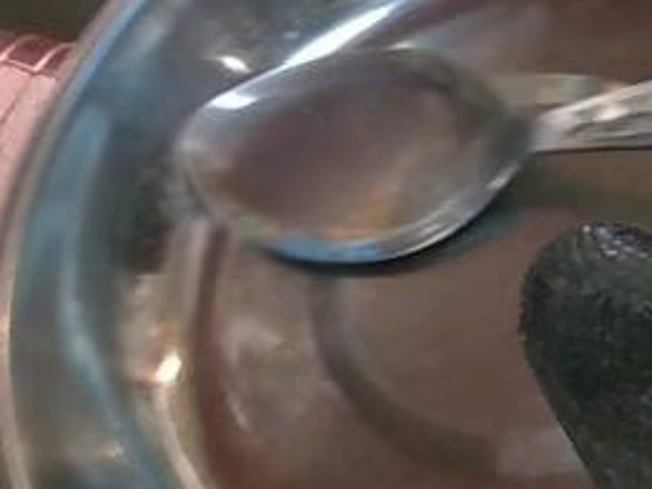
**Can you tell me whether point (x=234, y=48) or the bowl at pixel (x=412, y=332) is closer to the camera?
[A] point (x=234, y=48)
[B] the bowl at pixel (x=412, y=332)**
B

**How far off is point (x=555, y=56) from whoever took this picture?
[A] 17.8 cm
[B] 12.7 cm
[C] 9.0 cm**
A

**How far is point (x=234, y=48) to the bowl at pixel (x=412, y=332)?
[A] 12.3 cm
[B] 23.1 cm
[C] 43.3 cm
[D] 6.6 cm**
D

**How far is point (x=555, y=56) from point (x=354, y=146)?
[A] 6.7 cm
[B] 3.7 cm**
B

